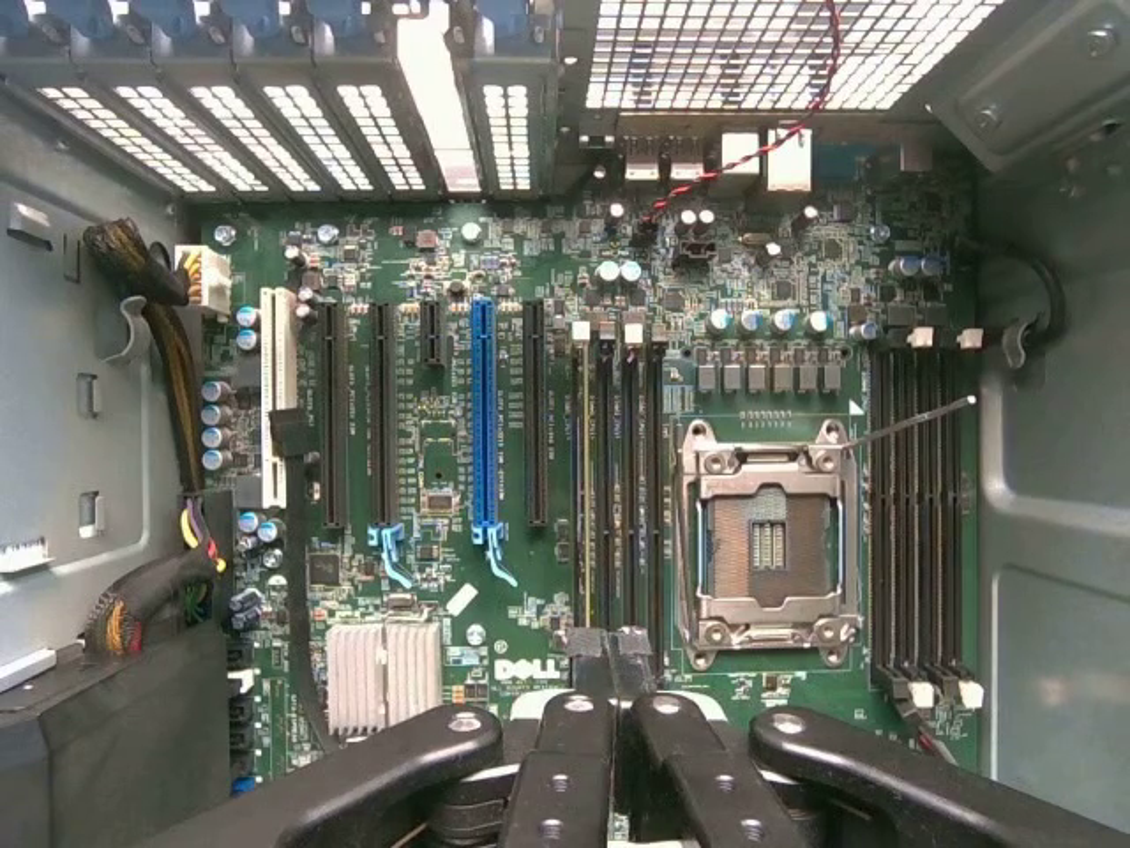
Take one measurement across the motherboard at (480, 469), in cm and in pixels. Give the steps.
True size ≈ 31.9 cm
Edge pixels: (209, 475), (975, 459)
Size in pixels = √((975 − 209)² + (475 − 459)²) = 766 px
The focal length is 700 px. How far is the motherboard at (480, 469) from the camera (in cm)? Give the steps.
Distance from the camera = focal length × true size ÷ size in pixels = 700 × 31.9 ÷ 766 = 29.2 cm
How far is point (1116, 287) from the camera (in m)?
0.227
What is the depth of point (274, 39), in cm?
17.5
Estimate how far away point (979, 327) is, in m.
0.293
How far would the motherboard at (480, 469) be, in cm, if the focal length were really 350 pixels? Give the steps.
Distance from the camera = focal length × true size ÷ size in pixels = 350 × 31.9 ÷ 766 = 14.6 cm
